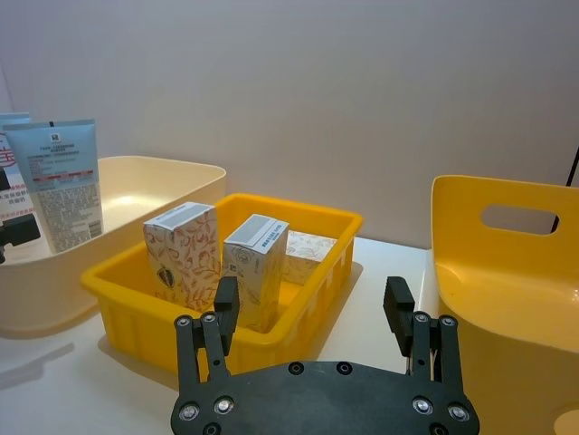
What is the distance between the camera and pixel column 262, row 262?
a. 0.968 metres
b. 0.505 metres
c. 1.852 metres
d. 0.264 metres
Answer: d. 0.264 metres
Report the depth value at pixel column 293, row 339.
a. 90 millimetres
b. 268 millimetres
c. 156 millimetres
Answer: b. 268 millimetres
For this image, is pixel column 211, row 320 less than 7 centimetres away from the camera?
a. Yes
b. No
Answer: b. No
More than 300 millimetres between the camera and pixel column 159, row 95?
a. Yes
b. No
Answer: a. Yes
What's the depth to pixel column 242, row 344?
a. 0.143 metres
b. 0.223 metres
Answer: b. 0.223 metres
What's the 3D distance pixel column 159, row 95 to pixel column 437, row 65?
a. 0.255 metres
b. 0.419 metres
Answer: b. 0.419 metres
